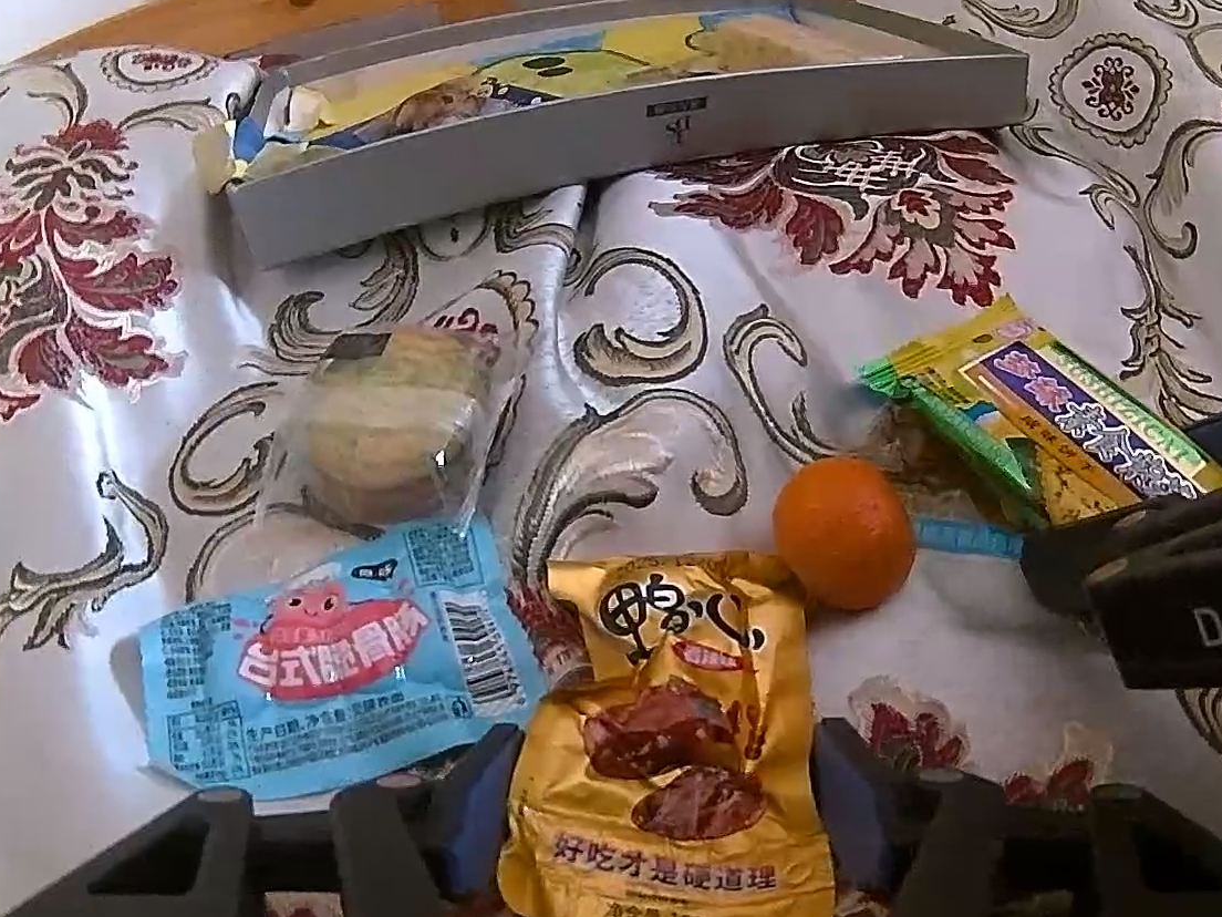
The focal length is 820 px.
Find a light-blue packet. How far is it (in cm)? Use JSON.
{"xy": [364, 666], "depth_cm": 16.8}
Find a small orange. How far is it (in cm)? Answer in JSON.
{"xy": [843, 531], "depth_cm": 18.5}
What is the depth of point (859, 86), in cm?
29.7
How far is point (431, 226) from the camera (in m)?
0.298
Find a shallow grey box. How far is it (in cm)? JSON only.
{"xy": [967, 81], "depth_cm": 30.9}
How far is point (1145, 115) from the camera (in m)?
0.304
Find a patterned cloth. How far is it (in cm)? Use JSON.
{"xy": [27, 405], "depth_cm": 19.7}
